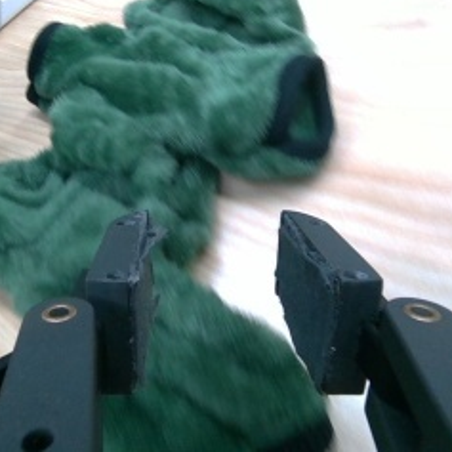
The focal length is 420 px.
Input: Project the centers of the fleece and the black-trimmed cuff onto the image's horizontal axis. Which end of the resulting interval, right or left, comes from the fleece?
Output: left
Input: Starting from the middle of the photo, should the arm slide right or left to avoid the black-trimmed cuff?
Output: left
